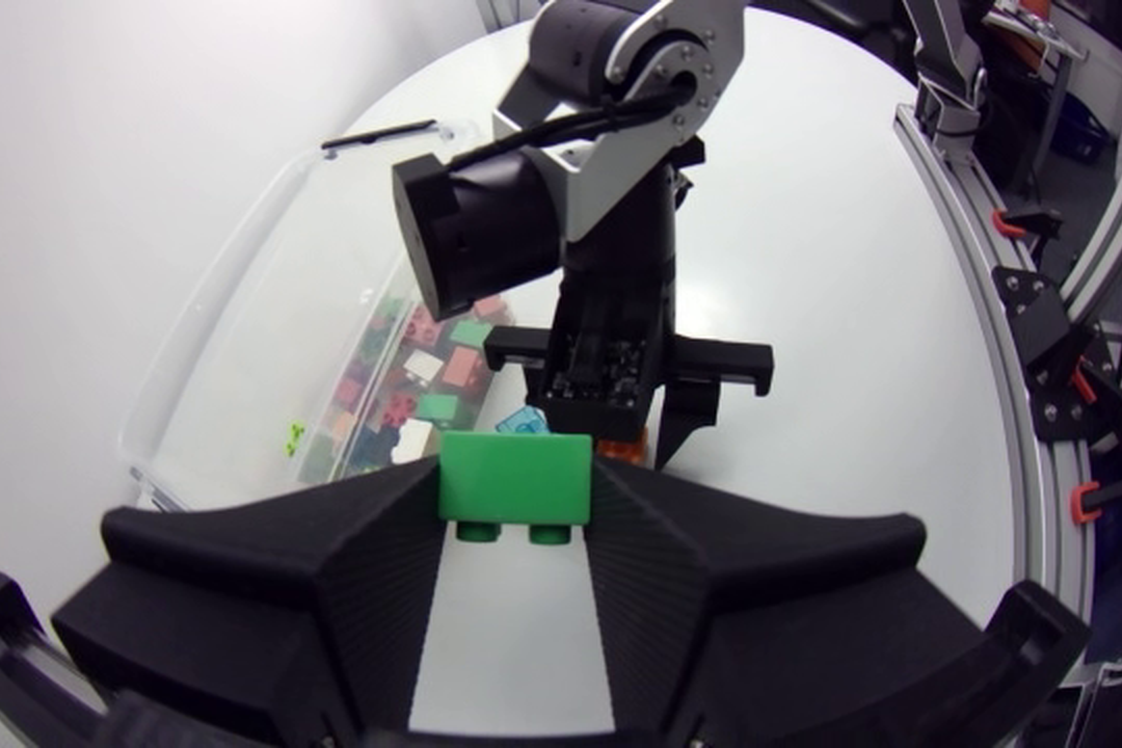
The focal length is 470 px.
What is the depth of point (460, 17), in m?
1.15
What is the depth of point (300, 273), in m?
0.36
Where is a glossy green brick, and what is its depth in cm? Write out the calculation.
Location: (516, 478)
Endpoints: (514, 522), (515, 432)
Apparent size = sqrt((515 - 514)^2 + (522 - 432)^2) = 90 px
Real size: about 1.9 cm
Depth = focal length * real size / apparent size = 470 * 1.9 / 90 = 9.9 cm
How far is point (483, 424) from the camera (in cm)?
36.1
